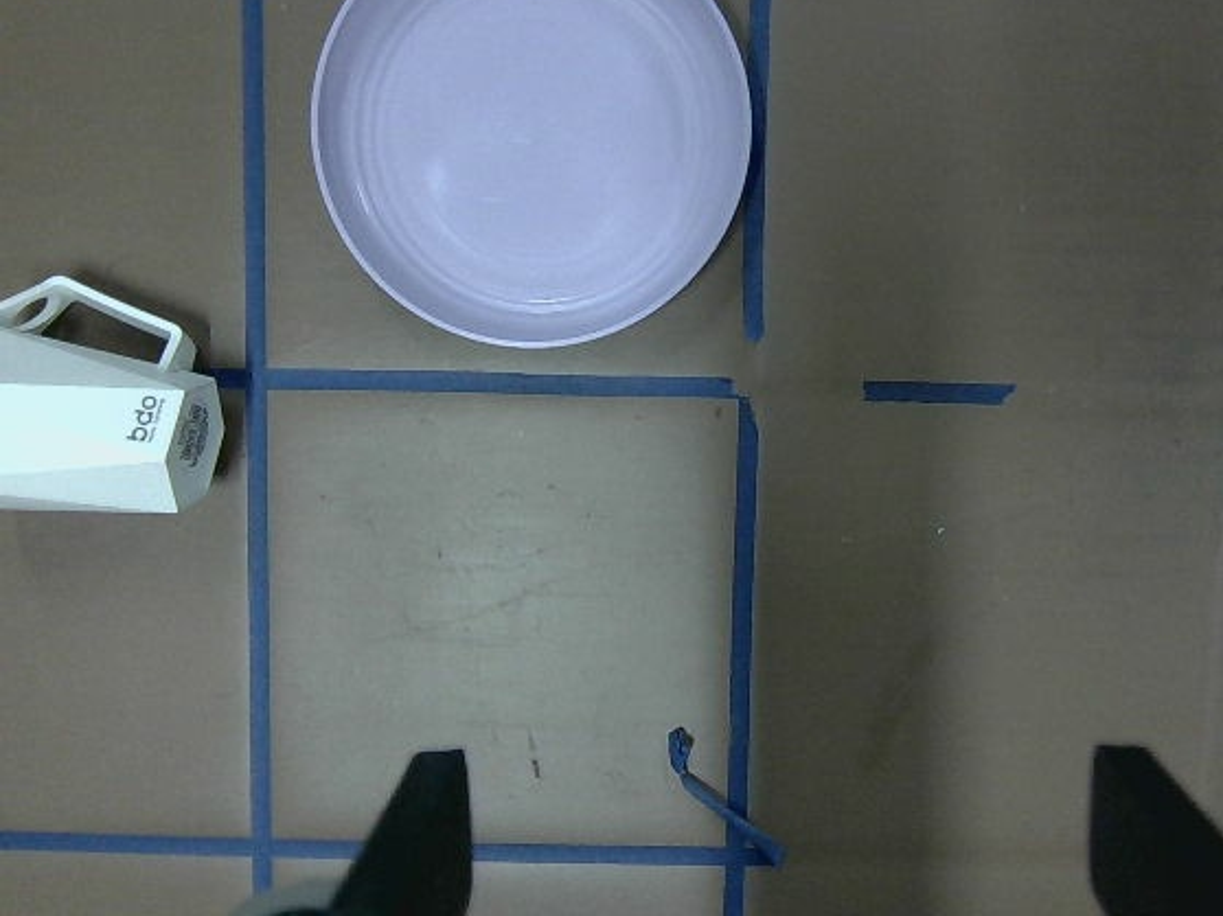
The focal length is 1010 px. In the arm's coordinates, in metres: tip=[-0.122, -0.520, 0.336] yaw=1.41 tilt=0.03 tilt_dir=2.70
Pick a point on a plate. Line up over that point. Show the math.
Plate: pixel (533, 95)
Where the gripper would land: (728, 454)
Offset right in the picture ≈ -0.090 m
Offset up in the picture ≈ 0.174 m
Picture right, in the arm's axes = (cos(yaw), sin(yaw)) = (cos(1.41), sin(1.41)) = (0.160, 0.987)
Picture up, in the arm's axes = (-sin(yaw), cos(yaw)) = (-0.987, 0.160)
Move = offset right * picture right + offset up * picture up = -0.090 * (0.160, 0.987) + 0.174 * (-0.987, 0.160) = (-0.186, -0.061) m
New position = tip + move = (-0.122, -0.520) + (-0.186, -0.061) = (-0.308, -0.581) m
Distance to move = sqrt((-0.186)^2 + (-0.061)^2) = 0.196 m
Lined up to begin with (within 0.02 m)? 0.196 >= 0.02, so no
